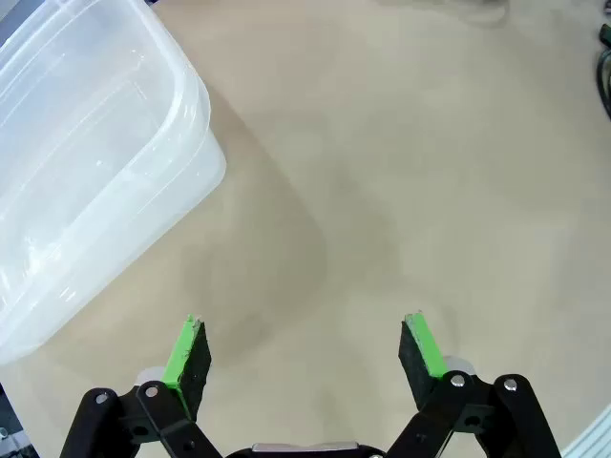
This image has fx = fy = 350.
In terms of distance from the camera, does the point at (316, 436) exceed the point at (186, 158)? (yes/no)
Yes

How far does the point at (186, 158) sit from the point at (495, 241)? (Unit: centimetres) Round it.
21 cm

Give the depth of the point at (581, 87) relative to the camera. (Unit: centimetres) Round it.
23 cm

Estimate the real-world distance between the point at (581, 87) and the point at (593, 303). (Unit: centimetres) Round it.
20 cm

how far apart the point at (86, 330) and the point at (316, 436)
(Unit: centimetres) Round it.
22 cm

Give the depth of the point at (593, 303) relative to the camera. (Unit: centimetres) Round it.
21 cm

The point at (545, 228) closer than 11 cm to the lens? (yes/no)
No

